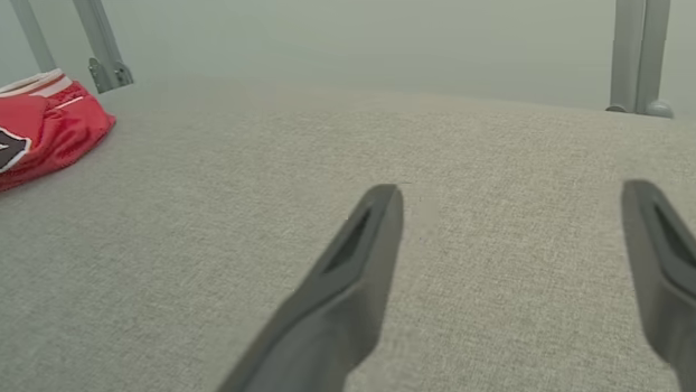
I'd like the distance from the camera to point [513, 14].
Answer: Point [513, 14] sits about 76.3 cm away.
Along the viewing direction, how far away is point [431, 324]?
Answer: Roughly 27.5 cm.
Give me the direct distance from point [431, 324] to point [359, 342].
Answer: Looks like 19.4 cm.
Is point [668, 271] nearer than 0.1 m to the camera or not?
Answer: Yes.
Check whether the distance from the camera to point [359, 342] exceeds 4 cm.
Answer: Yes.
